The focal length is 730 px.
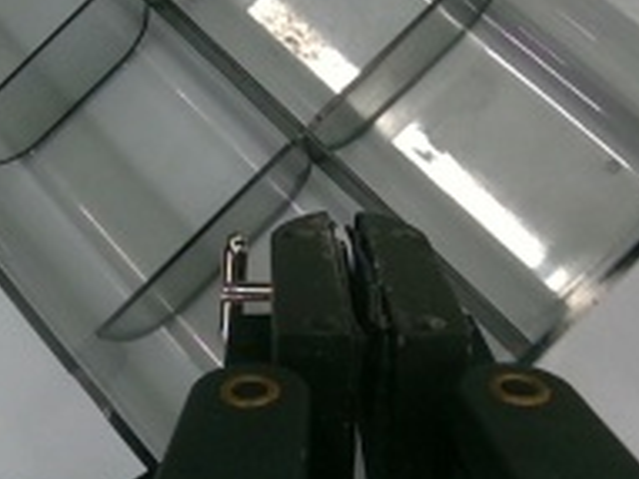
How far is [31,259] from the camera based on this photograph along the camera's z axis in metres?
0.180

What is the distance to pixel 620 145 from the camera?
162 mm

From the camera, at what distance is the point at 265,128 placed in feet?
0.575

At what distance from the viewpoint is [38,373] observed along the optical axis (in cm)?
17.5

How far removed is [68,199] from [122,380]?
47 millimetres

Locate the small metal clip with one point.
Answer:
(242, 293)

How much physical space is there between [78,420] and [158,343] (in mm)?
27

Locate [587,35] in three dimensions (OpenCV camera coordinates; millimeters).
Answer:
(61, -47, 168)

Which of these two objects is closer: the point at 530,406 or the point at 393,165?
the point at 530,406

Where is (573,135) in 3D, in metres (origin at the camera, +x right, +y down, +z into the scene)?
(0.057, -0.023, 0.164)

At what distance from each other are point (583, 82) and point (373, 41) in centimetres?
4.9

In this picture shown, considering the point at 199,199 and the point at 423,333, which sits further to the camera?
the point at 199,199

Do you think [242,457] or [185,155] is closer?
[242,457]

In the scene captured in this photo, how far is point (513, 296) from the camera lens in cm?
15.8

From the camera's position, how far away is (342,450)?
73mm

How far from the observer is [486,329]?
0.515 feet

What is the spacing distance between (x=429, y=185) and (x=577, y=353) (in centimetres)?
4.8

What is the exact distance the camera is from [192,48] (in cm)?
18.3
